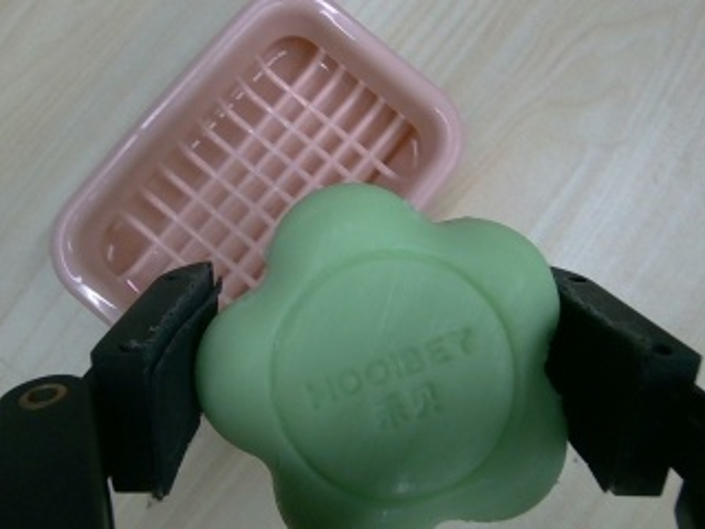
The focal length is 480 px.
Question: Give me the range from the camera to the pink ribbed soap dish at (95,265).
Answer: About 14.5 centimeters.

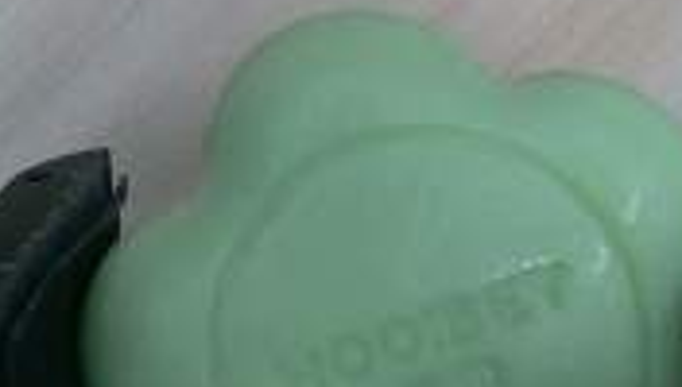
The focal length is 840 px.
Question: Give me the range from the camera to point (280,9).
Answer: About 13.5 centimeters.

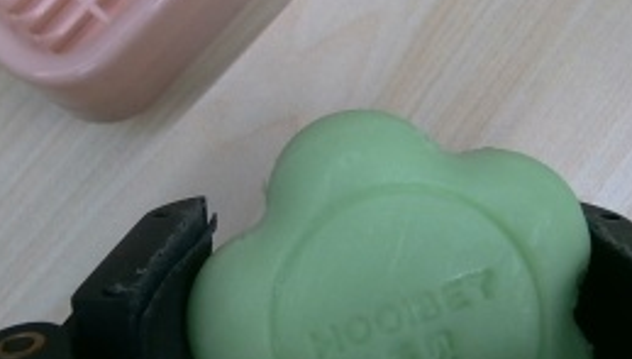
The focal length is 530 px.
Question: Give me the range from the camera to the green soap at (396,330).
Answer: About 7.3 centimeters.

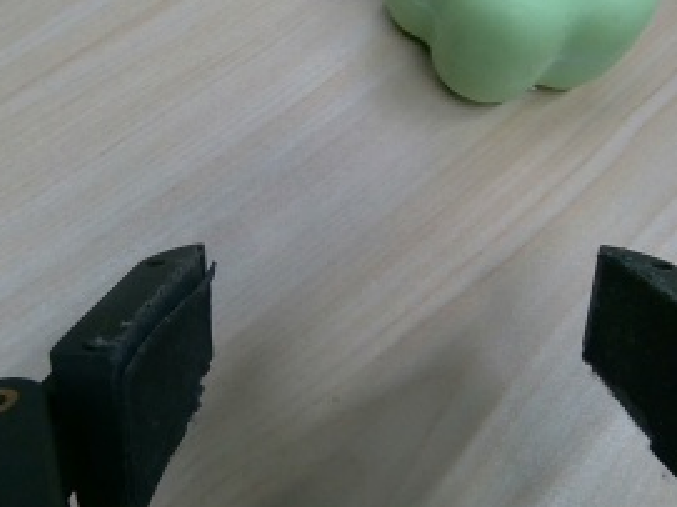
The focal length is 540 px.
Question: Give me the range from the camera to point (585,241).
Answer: About 13.5 centimeters.

